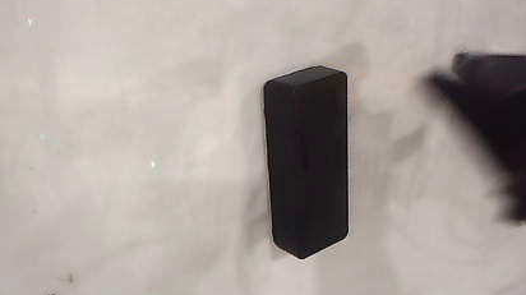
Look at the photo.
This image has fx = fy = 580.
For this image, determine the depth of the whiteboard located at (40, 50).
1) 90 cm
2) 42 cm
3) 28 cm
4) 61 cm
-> 3) 28 cm
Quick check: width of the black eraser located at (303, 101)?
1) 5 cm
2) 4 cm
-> 1) 5 cm
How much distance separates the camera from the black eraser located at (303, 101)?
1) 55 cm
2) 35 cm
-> 2) 35 cm
